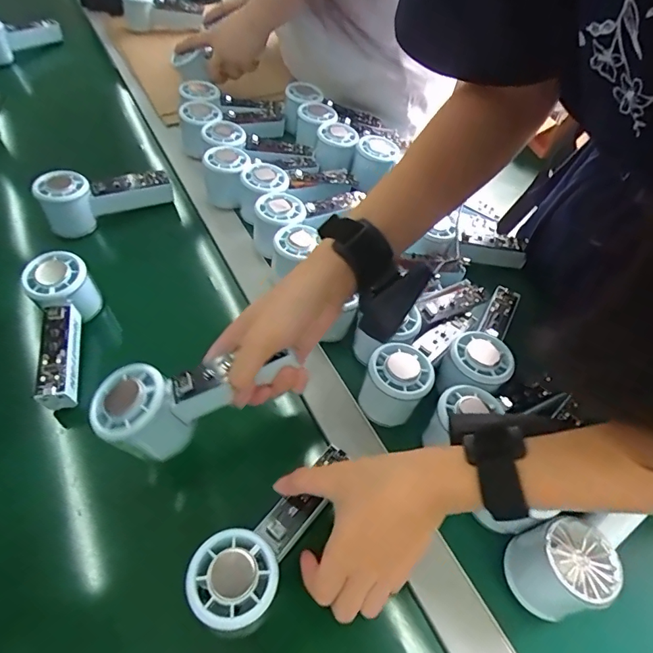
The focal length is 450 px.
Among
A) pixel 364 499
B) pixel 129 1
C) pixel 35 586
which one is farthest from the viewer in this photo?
pixel 129 1

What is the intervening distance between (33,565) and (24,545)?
0.156 ft

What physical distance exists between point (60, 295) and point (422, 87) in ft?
1.879

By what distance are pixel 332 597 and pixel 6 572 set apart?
723 millimetres

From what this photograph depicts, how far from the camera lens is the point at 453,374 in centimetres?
40.0

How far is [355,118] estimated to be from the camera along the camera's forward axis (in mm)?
669

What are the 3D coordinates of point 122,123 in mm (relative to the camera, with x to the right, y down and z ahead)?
(-735, -730, 1603)

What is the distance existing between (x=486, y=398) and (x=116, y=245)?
526 millimetres

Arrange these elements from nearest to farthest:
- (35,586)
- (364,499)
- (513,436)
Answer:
(513,436), (364,499), (35,586)

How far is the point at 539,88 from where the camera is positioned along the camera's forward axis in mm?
345

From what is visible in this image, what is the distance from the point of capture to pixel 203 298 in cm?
98.6

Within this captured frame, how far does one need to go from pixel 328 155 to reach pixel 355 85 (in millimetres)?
140

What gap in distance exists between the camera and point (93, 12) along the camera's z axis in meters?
0.958

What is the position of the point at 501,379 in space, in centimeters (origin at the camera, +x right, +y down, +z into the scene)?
(15.3, 4.6, 39.0)

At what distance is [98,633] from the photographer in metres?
0.811

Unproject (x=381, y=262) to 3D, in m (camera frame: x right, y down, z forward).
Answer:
(0.042, -0.049, 0.341)

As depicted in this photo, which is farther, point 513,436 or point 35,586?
point 35,586

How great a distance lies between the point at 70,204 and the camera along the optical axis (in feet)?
1.644

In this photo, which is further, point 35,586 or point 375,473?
point 35,586

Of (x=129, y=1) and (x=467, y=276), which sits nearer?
(x=467, y=276)

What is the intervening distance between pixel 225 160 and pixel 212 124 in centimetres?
9.0

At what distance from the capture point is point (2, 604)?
0.734m

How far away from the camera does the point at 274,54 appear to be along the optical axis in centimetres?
85.5
